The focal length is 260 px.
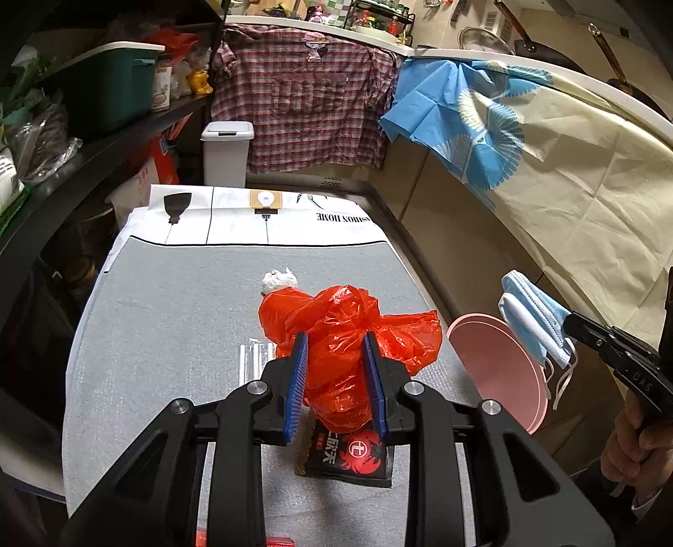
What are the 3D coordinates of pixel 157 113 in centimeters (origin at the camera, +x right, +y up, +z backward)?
(-41.1, 36.7, -39.7)

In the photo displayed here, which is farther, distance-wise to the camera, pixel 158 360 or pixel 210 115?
pixel 210 115

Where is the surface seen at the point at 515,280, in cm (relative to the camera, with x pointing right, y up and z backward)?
(15.9, -0.6, -19.1)

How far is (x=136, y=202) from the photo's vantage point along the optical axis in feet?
1.372

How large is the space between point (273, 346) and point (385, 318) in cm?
16.8

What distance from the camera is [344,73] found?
85.1 centimetres

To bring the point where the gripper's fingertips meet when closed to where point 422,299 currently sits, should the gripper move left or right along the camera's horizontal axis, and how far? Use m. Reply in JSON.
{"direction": "right", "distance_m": 0.122}

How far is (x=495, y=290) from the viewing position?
0.584 metres

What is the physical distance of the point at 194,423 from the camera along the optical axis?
0.197 feet

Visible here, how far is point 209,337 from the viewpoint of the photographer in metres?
0.245

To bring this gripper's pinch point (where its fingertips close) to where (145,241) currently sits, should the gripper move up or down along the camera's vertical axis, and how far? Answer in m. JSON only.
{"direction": "up", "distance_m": 0.084}

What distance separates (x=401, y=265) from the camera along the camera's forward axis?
0.403 meters

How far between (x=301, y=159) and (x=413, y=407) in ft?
3.857

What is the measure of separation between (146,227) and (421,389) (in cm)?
43.8

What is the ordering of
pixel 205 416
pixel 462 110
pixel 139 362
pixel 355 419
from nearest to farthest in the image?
pixel 205 416 → pixel 355 419 → pixel 139 362 → pixel 462 110

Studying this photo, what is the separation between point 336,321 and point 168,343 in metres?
0.211

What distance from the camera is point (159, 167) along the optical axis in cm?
56.7

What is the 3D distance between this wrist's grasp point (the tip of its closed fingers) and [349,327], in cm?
1.8

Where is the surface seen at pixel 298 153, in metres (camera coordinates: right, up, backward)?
(-0.171, 0.539, -1.066)

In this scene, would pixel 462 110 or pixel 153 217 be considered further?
pixel 462 110

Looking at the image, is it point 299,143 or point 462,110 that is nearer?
point 462,110

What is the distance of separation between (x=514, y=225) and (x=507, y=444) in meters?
0.552

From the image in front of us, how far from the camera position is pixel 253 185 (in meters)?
1.140

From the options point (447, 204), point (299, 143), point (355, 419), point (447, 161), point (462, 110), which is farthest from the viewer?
point (299, 143)

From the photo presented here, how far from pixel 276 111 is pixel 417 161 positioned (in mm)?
612

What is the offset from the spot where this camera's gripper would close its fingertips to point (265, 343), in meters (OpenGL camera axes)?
(-0.076, -0.039, -0.130)

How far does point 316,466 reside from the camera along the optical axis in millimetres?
175
